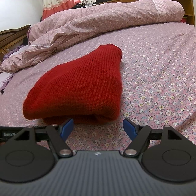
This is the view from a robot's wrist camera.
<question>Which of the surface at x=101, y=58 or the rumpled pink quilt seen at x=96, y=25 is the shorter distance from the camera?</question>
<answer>the surface at x=101, y=58</answer>
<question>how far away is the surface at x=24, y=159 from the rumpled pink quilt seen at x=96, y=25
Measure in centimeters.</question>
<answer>76.9 centimeters</answer>
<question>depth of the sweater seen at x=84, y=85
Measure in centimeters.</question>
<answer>18.3 centimeters</answer>
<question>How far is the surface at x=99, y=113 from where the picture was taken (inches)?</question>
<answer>6.9 inches</answer>
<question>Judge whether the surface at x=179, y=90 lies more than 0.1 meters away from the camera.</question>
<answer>yep</answer>
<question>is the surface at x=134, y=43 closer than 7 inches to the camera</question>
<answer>nope</answer>
